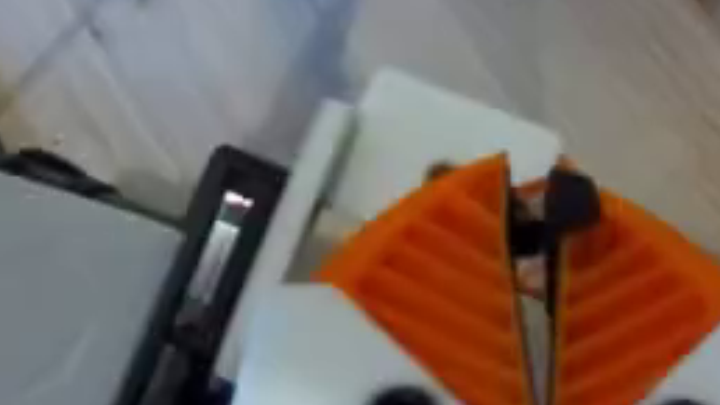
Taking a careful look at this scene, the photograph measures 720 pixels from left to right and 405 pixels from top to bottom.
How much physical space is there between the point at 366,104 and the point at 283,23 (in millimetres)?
208

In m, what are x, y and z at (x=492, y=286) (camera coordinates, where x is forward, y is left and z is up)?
(0.165, -0.022, -0.014)

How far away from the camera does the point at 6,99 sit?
479mm

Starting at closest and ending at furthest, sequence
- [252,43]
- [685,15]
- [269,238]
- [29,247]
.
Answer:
[29,247] → [269,238] → [685,15] → [252,43]

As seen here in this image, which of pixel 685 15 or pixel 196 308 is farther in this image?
pixel 685 15

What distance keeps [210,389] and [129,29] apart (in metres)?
0.25

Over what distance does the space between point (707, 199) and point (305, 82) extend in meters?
0.18

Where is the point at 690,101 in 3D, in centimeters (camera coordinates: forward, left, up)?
(41.9, -14.1, 4.3)

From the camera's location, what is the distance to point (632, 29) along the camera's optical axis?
42.6 centimetres

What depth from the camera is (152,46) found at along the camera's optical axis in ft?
1.53

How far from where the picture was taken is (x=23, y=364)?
0.743 ft

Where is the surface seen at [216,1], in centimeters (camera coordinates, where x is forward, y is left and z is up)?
(46.3, 6.2, 8.9)

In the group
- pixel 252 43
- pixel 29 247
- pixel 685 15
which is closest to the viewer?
pixel 29 247

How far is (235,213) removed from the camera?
0.25m

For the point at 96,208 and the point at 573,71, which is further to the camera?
the point at 573,71

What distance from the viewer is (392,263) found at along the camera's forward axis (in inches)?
6.66

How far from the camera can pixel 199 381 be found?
0.25 meters

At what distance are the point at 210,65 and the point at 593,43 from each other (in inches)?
6.60

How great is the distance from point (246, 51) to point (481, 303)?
12.35 inches

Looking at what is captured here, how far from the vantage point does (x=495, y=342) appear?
157 mm

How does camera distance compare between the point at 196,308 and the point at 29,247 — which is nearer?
the point at 29,247

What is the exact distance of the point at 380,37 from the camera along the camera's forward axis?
17.60 inches
